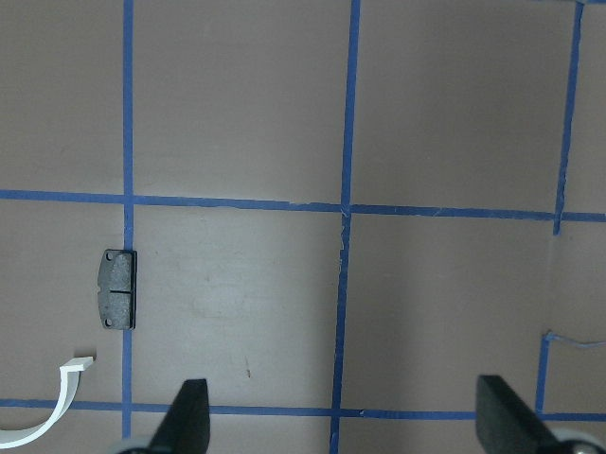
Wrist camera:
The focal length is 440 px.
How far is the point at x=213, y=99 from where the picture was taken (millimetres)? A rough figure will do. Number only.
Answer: 472
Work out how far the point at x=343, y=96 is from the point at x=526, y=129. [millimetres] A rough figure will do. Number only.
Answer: 206
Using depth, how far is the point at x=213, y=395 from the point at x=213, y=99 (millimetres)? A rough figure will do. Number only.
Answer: 339
